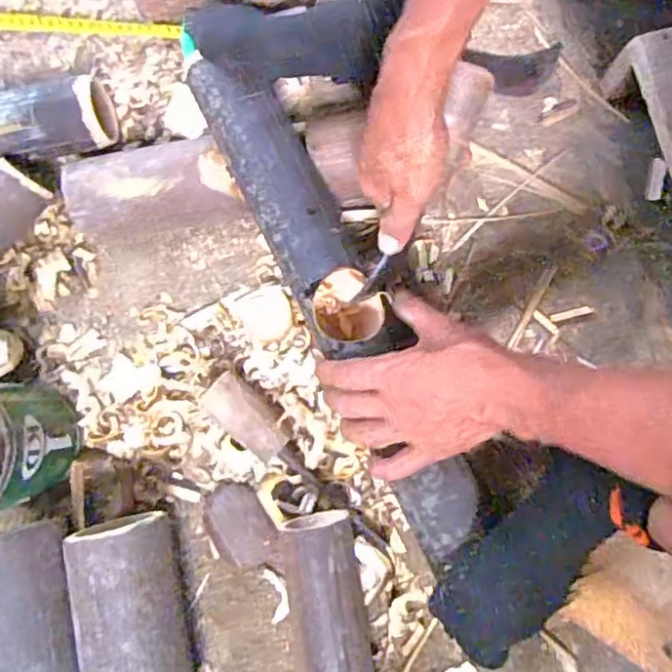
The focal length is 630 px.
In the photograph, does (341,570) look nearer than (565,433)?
No

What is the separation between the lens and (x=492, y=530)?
49.2 centimetres

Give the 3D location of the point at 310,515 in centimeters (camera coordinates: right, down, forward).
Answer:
(-2.0, 15.4, 56.2)

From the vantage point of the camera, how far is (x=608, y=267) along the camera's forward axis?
564mm

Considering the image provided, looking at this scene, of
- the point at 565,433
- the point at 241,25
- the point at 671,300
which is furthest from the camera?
the point at 671,300

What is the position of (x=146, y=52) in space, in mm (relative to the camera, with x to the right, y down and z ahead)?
(-186, -282, 619)

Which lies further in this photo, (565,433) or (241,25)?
(241,25)

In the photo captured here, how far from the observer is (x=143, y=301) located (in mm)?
597

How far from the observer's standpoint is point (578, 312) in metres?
0.57

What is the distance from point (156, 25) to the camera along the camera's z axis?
2.002 ft

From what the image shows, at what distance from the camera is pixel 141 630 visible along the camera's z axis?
0.49 meters

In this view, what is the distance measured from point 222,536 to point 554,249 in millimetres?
396

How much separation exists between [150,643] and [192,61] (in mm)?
447

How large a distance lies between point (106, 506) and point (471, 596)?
0.31 metres

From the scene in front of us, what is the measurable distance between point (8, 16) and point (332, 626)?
638 mm

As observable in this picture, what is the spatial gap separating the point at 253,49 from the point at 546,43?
0.990ft

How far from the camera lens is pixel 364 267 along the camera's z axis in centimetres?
50.6

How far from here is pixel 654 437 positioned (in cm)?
33.9

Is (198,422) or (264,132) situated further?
(198,422)

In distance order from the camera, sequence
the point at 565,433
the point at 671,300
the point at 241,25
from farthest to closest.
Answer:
1. the point at 671,300
2. the point at 241,25
3. the point at 565,433

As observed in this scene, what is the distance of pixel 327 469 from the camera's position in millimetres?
570

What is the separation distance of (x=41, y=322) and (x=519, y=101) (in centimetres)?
49.6

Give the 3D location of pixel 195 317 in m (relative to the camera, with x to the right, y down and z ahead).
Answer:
(-0.128, -0.019, 0.592)
